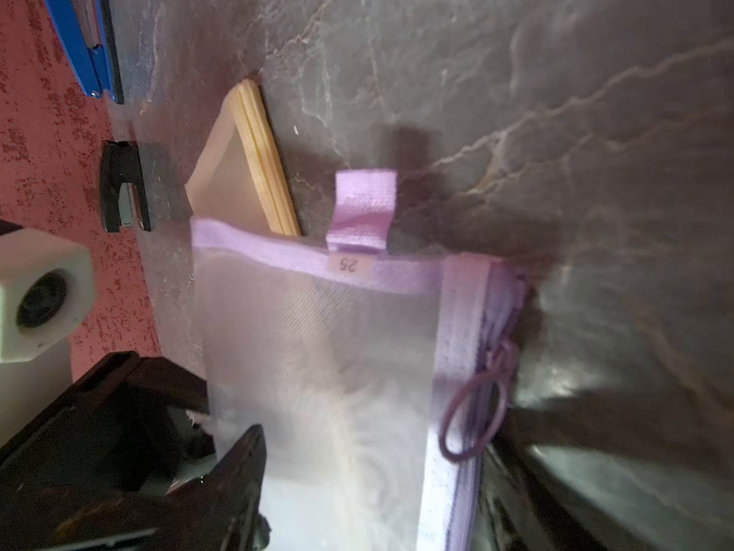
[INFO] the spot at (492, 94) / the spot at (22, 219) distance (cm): 67
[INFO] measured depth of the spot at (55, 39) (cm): 44
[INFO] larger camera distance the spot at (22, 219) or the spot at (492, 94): spot at (22, 219)
